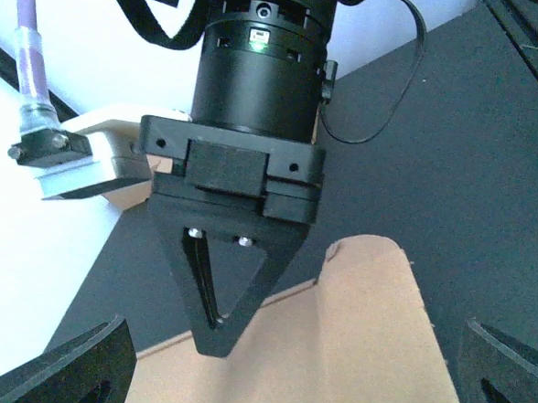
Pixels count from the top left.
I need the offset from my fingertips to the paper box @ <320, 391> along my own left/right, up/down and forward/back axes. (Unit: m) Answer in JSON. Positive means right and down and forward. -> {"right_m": 0.013, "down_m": 0.093, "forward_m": 0.060}
